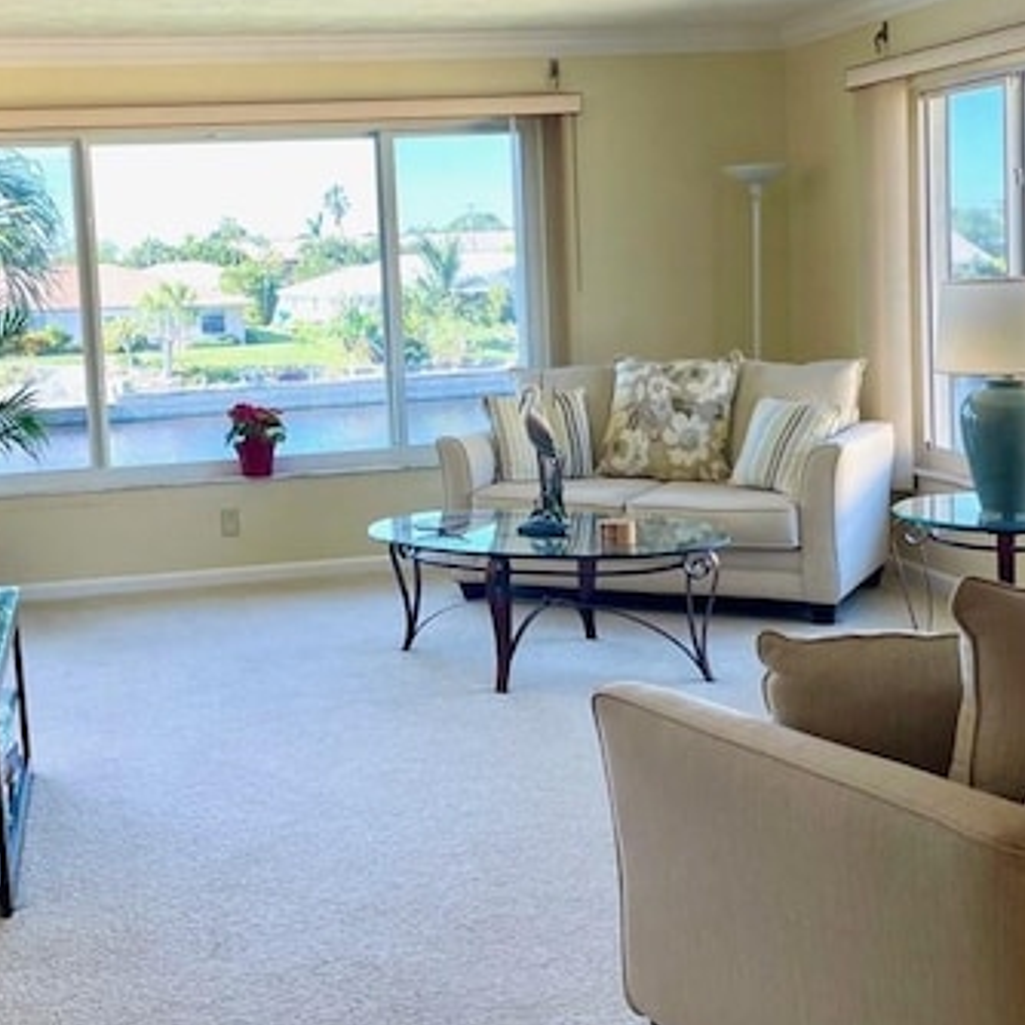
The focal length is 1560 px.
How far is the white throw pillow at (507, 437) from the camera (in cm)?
625.0
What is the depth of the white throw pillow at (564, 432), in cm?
635.9
